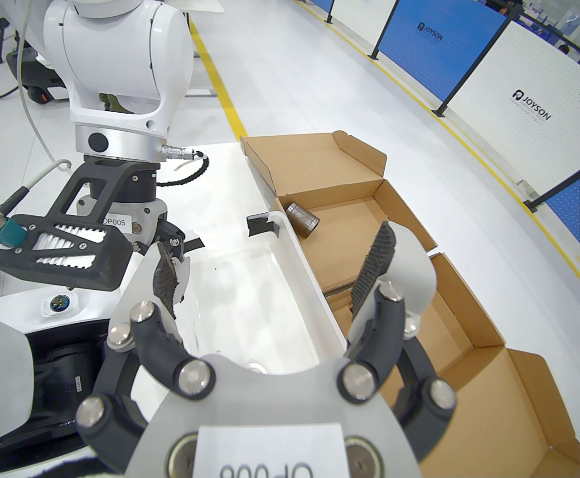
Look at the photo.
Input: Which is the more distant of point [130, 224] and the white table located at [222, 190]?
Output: The white table located at [222, 190]
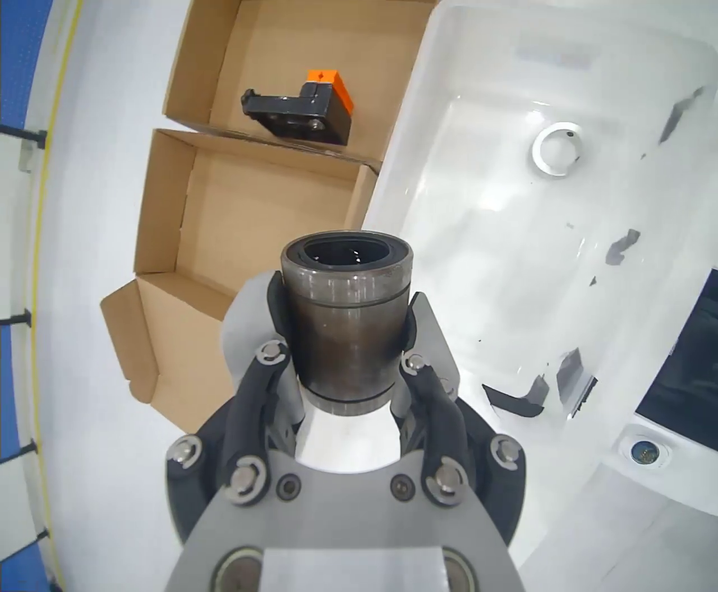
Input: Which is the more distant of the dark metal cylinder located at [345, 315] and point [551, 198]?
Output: Point [551, 198]
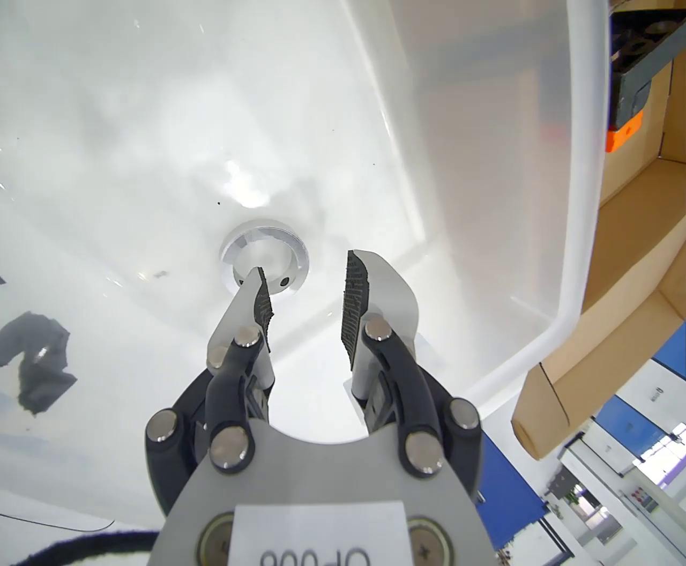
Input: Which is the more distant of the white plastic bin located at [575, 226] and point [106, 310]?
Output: Point [106, 310]
